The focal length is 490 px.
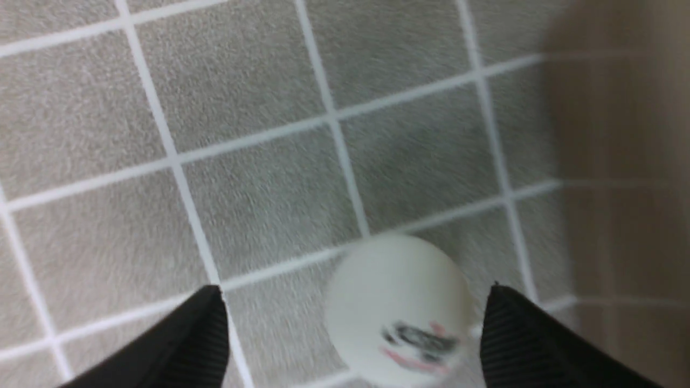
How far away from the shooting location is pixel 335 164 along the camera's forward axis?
14.8 centimetres

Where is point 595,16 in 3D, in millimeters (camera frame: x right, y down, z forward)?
(77, -57, 152)

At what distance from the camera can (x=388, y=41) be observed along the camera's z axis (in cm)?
14.7

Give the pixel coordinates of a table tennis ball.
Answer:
(399, 309)

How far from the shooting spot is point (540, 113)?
15.5 centimetres

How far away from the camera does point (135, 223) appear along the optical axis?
0.462 feet

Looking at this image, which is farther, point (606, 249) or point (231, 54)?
point (606, 249)

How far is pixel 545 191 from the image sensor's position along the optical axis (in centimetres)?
15.8

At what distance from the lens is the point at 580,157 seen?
157 millimetres

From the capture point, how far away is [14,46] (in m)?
0.13

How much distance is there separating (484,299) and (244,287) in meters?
0.08

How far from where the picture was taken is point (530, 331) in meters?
0.09

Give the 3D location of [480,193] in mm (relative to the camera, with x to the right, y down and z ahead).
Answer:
(42, -2, 155)

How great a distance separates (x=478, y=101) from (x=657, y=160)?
6.4 cm

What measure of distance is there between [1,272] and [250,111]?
0.08 meters

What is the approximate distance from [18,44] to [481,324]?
15.9 cm
